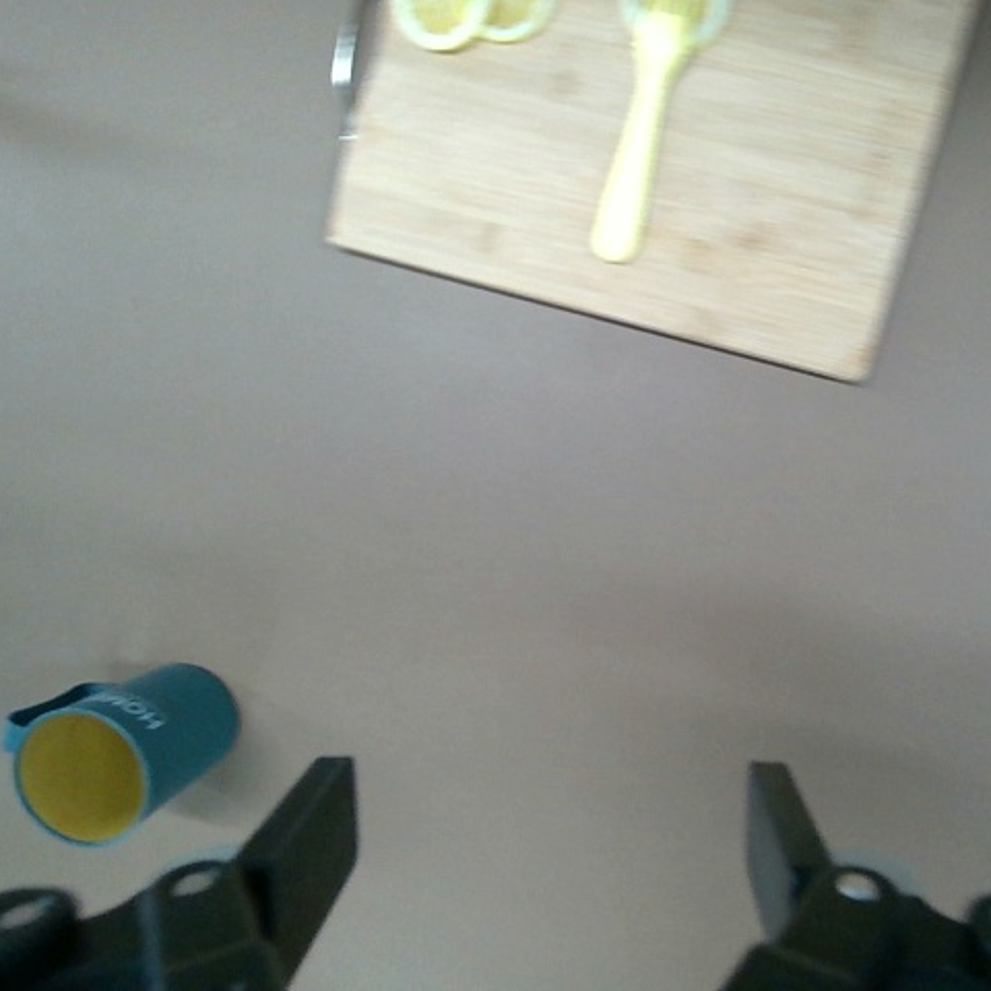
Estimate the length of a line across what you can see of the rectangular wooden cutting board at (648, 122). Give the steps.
Physical size ≈ 33.3 cm
Edges: (376, 52), (922, 193)
Size in the image = √((922 − 376)² + (193 − 52)²) = 564 px
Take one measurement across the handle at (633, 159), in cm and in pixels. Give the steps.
Physical size ≈ 11.3 cm
Edges: (611, 261), (654, 64)
Size in the image = √((654 − 611)² + (261 − 64)²) = 202 px
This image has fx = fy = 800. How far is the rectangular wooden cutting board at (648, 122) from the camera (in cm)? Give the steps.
Depth = focal length × physical size ÷ size in the image = 800 × 33.3 ÷ 564 = 47.2 cm
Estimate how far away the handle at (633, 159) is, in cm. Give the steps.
Depth = focal length × physical size ÷ size in the image = 800 × 11.3 ÷ 202 = 44.8 cm
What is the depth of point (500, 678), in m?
0.517
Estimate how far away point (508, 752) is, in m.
0.521
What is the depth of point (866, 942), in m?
0.097
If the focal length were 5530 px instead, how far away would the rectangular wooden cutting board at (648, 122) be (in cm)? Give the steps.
Depth = focal length × physical size ÷ size in the image = 5530 × 33.3 ÷ 564 = 326.5 cm
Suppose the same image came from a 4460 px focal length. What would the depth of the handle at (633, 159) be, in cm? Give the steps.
Depth = focal length × physical size ÷ size in the image = 4460 × 11.3 ÷ 202 = 249.5 cm
